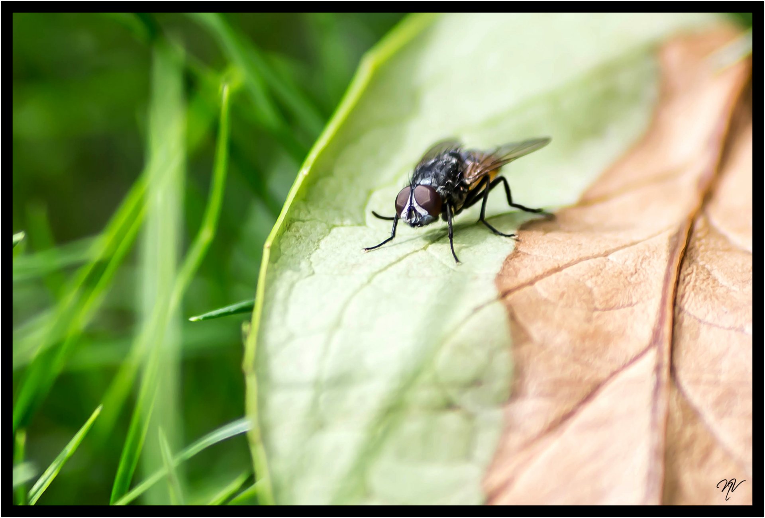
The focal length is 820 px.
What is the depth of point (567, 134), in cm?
4.7
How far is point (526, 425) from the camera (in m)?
0.03
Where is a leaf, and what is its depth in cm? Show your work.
Pixel: (408, 304)
Edges: (290, 503), (550, 18)
Span in the image = sqrt((550 - 290)**2 + (503 - 18)**2) = 550 px
True span ~ 2.4 cm
Depth = focal length * true span / span in the image = 820 * 2.4 / 550 = 3.6 cm
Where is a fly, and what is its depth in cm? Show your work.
Pixel: (456, 185)
Edges: (364, 249), (549, 139)
Span in the image = sqrt((549 - 364)**2 + (249 - 139)**2) = 215 px
True span ~ 1.2 cm
Depth = focal length * true span / span in the image = 820 * 1.2 / 215 = 4.6 cm
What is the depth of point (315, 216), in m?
0.04
